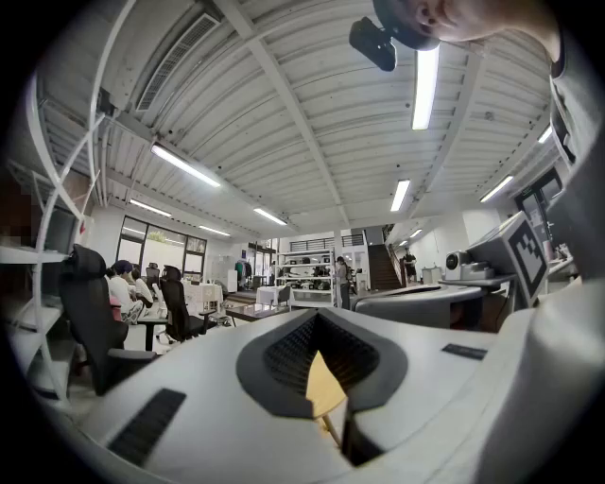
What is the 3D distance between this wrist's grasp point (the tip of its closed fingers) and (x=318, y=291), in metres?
3.979

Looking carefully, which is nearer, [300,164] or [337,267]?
[300,164]

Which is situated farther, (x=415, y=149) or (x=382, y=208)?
(x=382, y=208)

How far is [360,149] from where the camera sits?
1.727 meters

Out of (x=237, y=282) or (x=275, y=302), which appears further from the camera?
(x=237, y=282)

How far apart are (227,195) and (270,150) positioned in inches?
61.83

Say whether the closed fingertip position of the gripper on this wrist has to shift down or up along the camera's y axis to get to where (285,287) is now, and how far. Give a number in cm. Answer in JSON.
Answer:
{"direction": "down", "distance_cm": 115.2}

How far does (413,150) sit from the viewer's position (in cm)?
160.9

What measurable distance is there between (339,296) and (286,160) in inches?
131.48

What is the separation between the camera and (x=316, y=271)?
407.3 centimetres

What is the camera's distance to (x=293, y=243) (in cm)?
506.1

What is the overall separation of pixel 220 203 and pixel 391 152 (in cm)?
355.5

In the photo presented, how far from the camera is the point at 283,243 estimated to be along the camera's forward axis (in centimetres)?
502.9

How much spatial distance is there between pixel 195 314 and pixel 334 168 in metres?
3.931

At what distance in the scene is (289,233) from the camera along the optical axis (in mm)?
4785

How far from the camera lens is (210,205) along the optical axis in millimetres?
3027

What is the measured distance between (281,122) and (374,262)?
503.3cm

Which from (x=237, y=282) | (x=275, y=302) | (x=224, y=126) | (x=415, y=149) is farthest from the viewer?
(x=237, y=282)

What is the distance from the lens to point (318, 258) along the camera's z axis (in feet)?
13.885

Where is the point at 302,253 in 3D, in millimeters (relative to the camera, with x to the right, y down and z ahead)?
(-246, 445, 4238)

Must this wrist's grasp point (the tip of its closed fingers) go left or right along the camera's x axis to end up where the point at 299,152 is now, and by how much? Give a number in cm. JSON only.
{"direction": "left", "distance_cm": 17.5}

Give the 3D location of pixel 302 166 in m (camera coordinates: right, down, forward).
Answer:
(-0.130, -1.129, 2.092)

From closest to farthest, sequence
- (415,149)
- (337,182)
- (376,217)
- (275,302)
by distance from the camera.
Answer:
(415,149), (337,182), (275,302), (376,217)

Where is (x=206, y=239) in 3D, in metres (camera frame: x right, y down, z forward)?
(-3.508, 0.023, 4.167)

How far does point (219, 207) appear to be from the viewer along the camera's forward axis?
3.159 meters

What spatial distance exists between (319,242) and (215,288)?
3404mm

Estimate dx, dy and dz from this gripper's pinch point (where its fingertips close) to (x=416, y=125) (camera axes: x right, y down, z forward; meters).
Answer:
(0.992, -1.139, 0.843)
